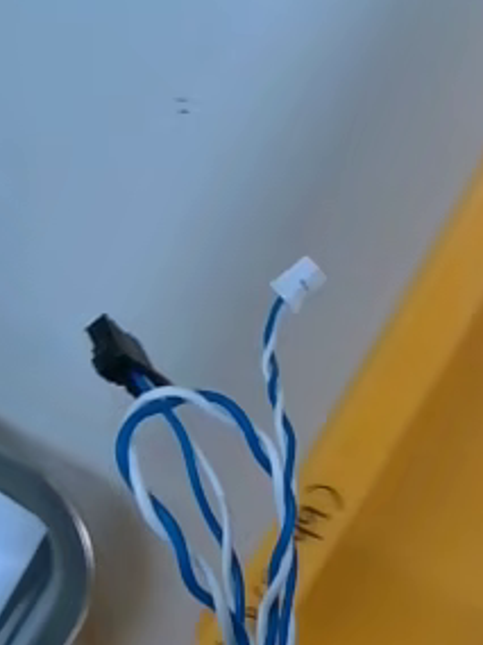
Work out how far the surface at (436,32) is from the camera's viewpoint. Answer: 269 mm, roughly.
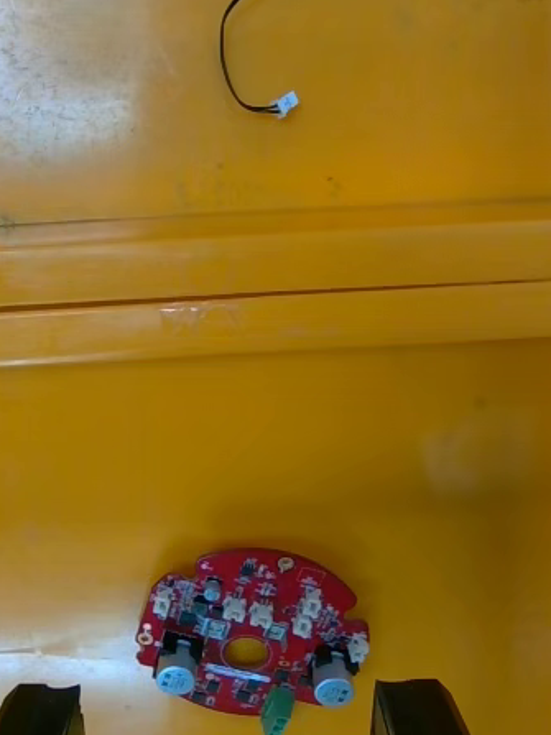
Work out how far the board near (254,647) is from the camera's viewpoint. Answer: 263 mm, roughly.
